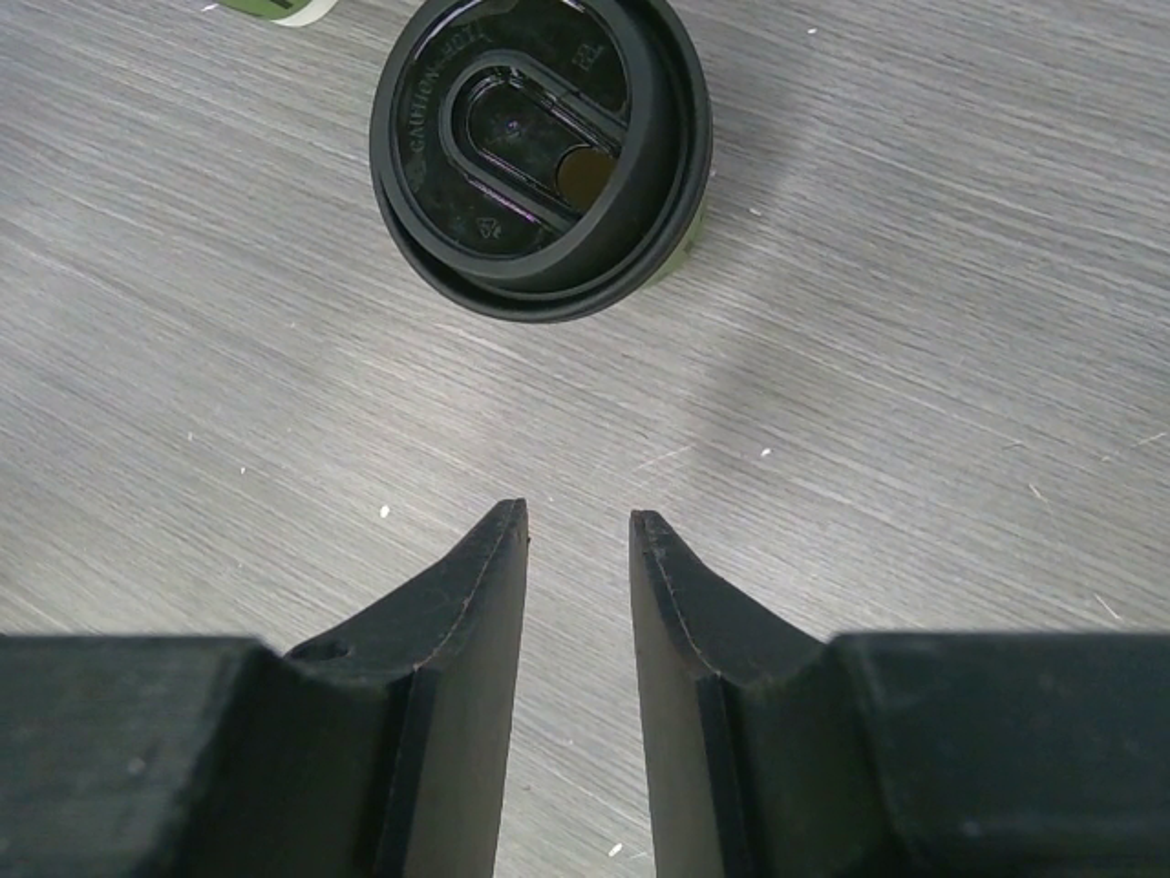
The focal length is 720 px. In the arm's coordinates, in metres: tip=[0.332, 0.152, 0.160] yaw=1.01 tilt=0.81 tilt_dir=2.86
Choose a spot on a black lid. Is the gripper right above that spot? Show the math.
Black lid: at (542, 127)
Going straight down, the gripper lands at: (682, 448)
Offset right in the picture ≈ -0.015 m
Offset up in the picture ≈ 0.088 m
Picture right, in the arm's axes = (cos(yaw), sin(yaw)) = (cos(1.01), sin(1.01)) = (0.532, 0.847)
Picture up, in the arm's axes = (-sin(yaw), cos(yaw)) = (-0.847, 0.532)
Move = offset right · picture right + offset up · picture up = -0.015 · (0.532, 0.847) + 0.088 · (-0.847, 0.532) = (-0.083, 0.034) m
Goal = tip + move = (0.332, 0.152) + (-0.083, 0.034) = (0.249, 0.186) m
Distance to move = √((-0.083)² + 0.034²) = 0.090 m
Lined up (within 0.02 m)? 0.090 ≥ 0.02, so no
